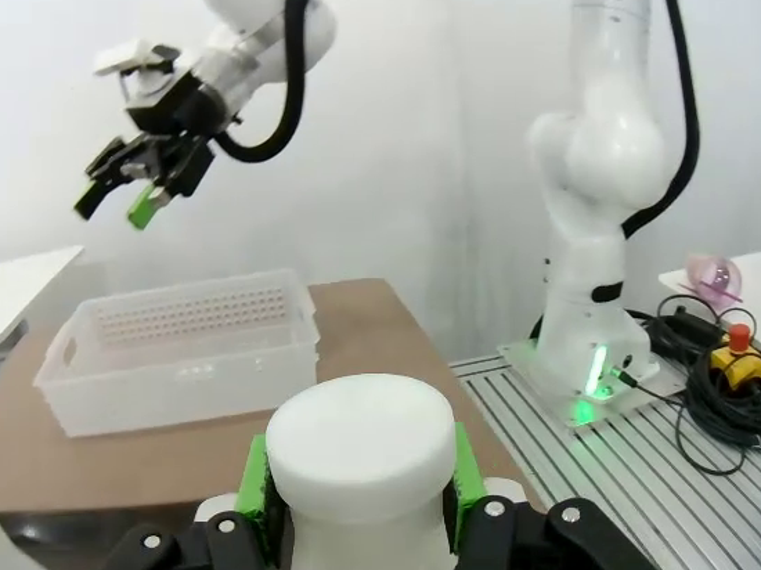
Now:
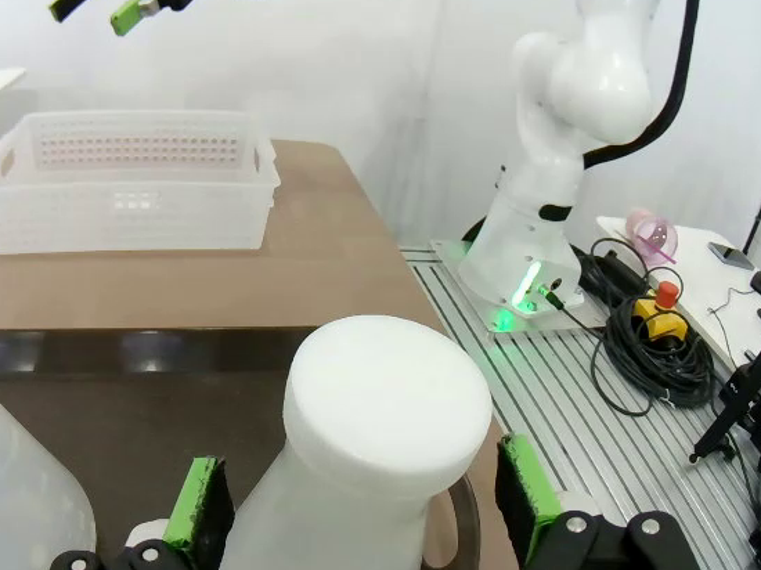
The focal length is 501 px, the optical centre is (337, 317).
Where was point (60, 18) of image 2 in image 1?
[86, 216]
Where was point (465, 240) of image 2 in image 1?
[532, 337]
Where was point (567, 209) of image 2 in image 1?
[619, 285]
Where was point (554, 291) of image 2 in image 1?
[626, 369]
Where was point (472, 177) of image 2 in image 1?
[535, 265]
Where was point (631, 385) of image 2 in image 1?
[721, 442]
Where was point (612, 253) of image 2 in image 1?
[680, 309]
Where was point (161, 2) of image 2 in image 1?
[170, 191]
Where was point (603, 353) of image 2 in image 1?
[688, 417]
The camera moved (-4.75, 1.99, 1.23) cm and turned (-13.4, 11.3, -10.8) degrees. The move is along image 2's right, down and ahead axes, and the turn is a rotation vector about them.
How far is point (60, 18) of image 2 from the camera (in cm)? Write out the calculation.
In image 1: (86, 216)
Lens distortion: too large to triangulate
Depth by eye ≈ 35.1 cm
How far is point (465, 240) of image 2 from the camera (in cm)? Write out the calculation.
In image 1: (532, 337)
Lens distortion: too large to triangulate
Depth by eye ≈ 82.9 cm
